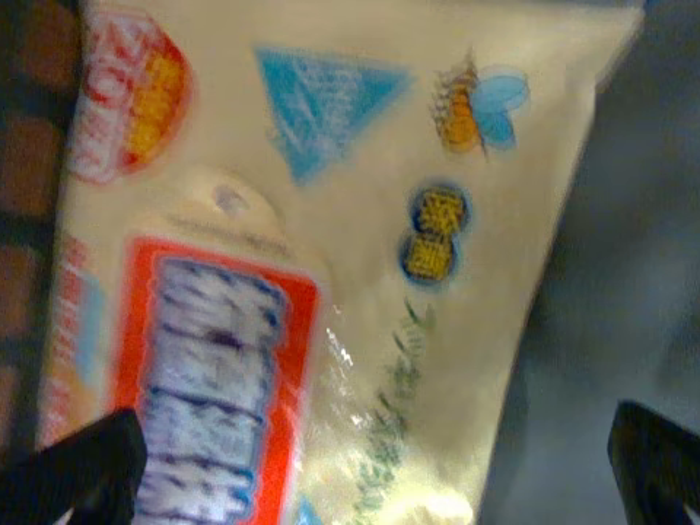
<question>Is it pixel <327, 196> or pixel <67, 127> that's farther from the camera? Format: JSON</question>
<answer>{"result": "pixel <67, 127>"}</answer>
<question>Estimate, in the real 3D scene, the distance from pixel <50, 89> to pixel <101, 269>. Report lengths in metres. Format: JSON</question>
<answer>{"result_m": 0.049}</answer>
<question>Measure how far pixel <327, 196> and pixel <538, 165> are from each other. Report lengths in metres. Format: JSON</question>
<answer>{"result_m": 0.049}</answer>
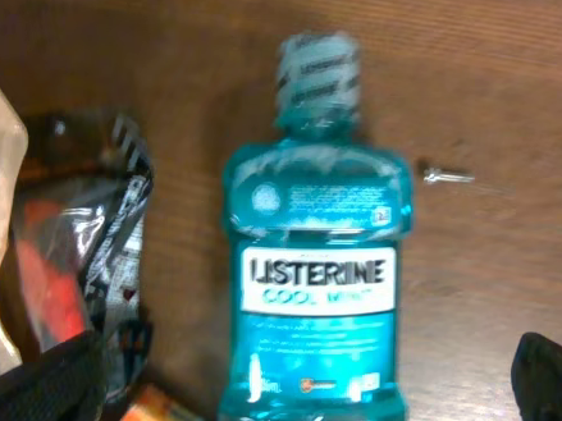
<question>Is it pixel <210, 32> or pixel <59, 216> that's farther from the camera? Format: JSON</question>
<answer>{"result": "pixel <210, 32>"}</answer>
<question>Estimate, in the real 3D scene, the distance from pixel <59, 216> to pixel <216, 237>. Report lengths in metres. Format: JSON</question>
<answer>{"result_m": 0.063}</answer>
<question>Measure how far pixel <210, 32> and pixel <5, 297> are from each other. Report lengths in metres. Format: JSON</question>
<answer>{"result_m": 0.142}</answer>
